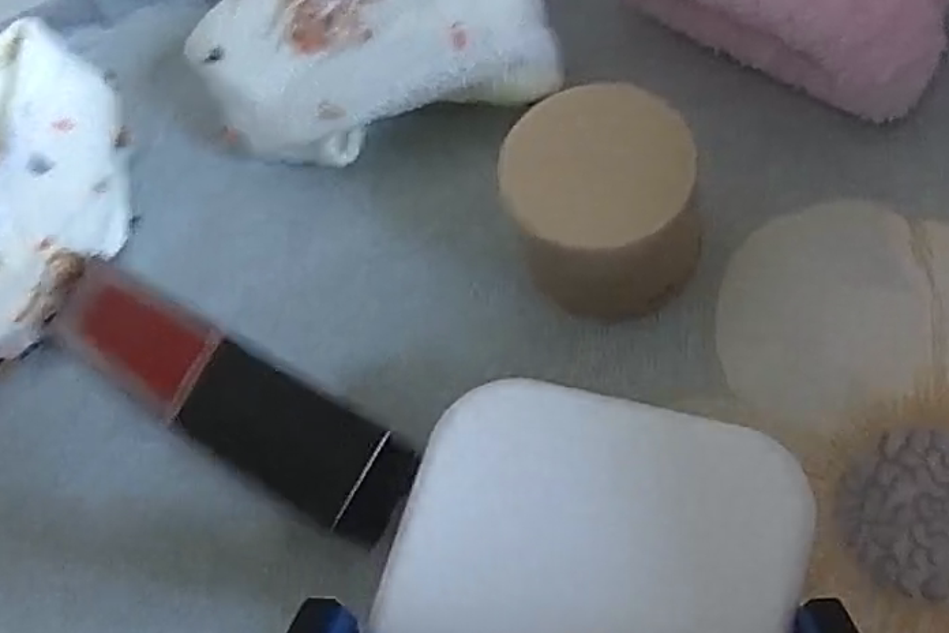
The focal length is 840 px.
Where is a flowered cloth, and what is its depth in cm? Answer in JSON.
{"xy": [918, 509], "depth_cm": 14.4}
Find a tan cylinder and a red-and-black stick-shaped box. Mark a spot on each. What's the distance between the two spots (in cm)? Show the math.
Tan cylinder: at (604, 216), depth: about 13.6 cm
Red-and-black stick-shaped box: at (239, 393), depth: about 14.3 cm
Gap across the image: about 7.1 cm
Depth gap = 14.3 - 13.6 = 0.7 cm
Distance = sqrt(gap across the image^2 + depth gap^2) = sqrt(7.1^2 + 0.7^2) = 7.1 cm
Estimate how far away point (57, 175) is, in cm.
15.2
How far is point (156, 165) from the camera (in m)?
0.186
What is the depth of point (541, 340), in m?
0.161
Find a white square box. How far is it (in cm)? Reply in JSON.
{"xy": [591, 598], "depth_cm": 11.7}
